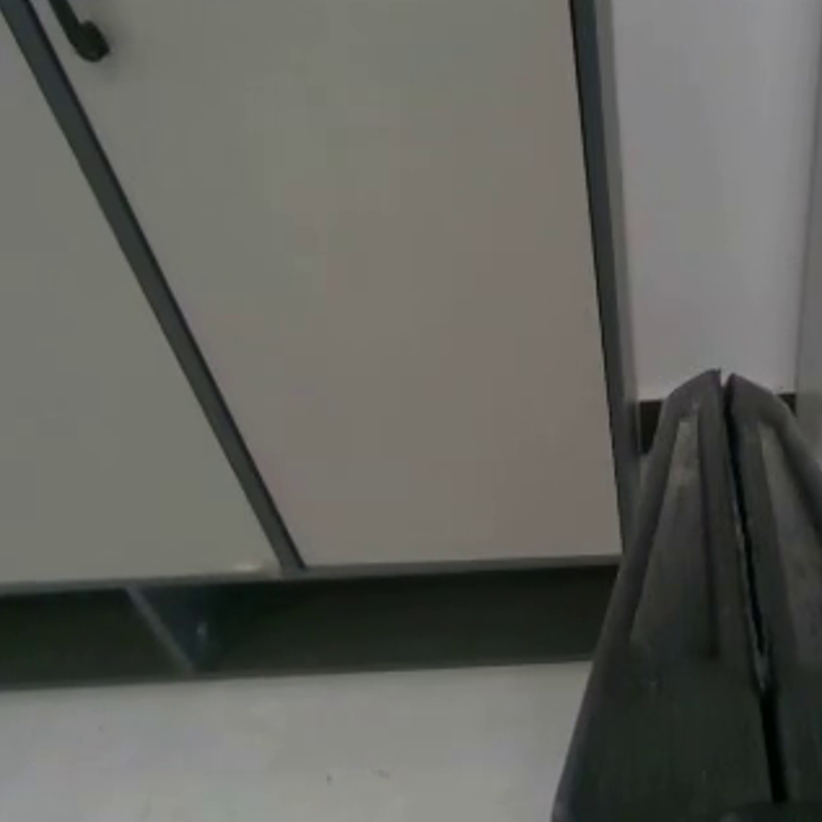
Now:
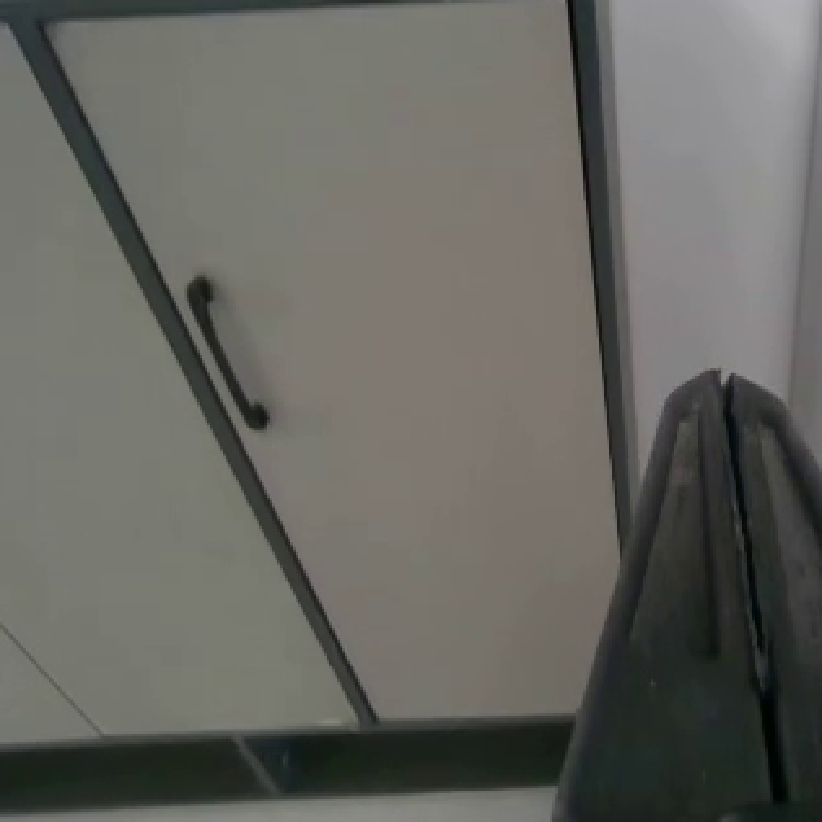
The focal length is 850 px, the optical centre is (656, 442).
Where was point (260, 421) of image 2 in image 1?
[97, 50]
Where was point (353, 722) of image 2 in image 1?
[274, 566]
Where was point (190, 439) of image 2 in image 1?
[5, 89]
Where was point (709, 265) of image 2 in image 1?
[713, 12]
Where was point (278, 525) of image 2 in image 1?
[145, 245]
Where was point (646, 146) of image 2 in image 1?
out of view
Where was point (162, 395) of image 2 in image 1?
out of view
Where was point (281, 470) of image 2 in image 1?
[138, 150]
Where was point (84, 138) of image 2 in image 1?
out of view
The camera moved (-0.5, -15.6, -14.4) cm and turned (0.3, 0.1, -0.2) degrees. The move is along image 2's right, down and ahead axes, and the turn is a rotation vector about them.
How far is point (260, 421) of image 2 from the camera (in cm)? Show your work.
Match in image 1: (97, 50)
Lens distortion: small
With the camera's turn undone = (97, 50) rotated by (-0.3, -0.1, 0.2) degrees = (98, 53)
Disparity in y = 53 - 421 = -368 px
Pixels from centre = 53 - 442 = -389 px
Depth = (focal length × move down - pixels from centre × move ahead) / disparity = (850 × (-15.6) - (-389) × (-14.4)) / (-368) = (-13260 - 5601.6) / (-368) = -18861.6 / (-368) = 51.3 cm
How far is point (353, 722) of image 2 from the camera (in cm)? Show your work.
Match in image 1: (274, 566)
Lens distortion: small
With the camera's turn undone = (274, 566) rotated by (-0.3, -0.1, 0.2) degrees = (271, 569)
Disparity in y = 569 - 722 = -153 px
Pixels from centre = 569 - 442 = 127 px
Depth = (focal length × move down - pixels from centre × move ahead) / disparity = (850 × (-15.6) - 127 × (-14.4)) / (-153) = (-13260 - (-1828.8)) / (-153) = -11431.2 / (-153) = 74.7 cm
